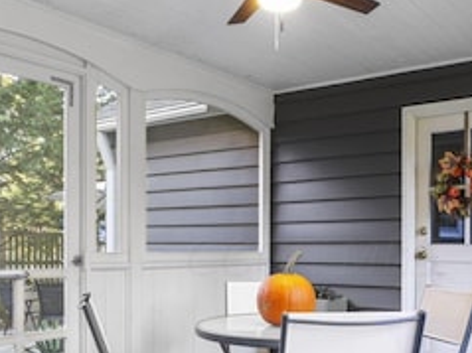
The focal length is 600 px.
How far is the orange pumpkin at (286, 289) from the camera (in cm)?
276.6
